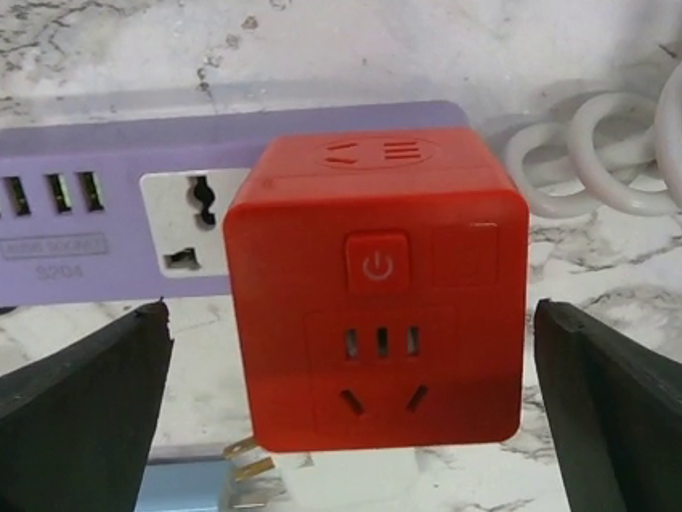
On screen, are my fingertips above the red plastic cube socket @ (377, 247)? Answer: No.
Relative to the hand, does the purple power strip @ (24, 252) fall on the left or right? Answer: Should be left.
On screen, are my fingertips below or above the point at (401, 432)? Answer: In the photo, the fingertips are above the point at (401, 432).
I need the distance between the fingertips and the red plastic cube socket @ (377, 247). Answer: I'd put it at 3.6 centimetres.
